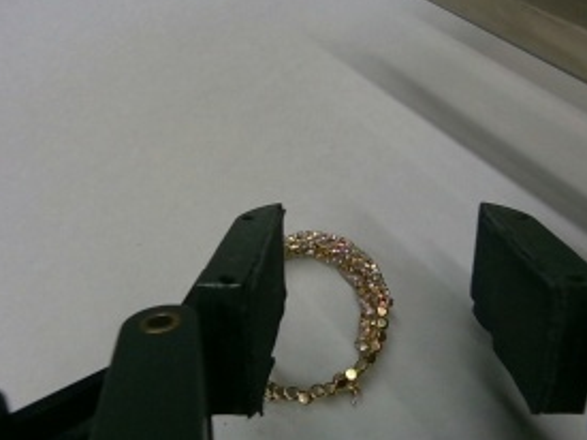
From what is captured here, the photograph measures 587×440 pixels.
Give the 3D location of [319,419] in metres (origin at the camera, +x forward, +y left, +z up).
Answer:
(0.109, -0.006, -0.047)

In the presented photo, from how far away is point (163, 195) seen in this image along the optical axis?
0.16 m

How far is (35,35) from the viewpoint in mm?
229

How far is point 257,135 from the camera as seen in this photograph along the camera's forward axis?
0.529 ft

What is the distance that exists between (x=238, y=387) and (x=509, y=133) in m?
0.11

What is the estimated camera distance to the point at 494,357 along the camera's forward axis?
10.6 cm

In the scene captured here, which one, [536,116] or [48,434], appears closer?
[48,434]

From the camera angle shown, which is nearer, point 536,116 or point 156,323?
point 156,323

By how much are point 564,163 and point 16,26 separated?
0.25 m

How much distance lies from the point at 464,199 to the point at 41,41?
0.675 ft

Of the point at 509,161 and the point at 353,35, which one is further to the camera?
the point at 353,35

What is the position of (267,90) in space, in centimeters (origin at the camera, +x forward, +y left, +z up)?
(17.2, 0.9, 4.8)

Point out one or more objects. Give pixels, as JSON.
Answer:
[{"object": "gold beaded bracelet", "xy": [348, 310]}]

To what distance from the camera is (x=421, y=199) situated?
0.13 metres

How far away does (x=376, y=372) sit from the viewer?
0.365 feet

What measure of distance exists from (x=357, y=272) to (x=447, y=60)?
0.09 m

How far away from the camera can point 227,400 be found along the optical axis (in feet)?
0.25

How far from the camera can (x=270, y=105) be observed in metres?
0.17
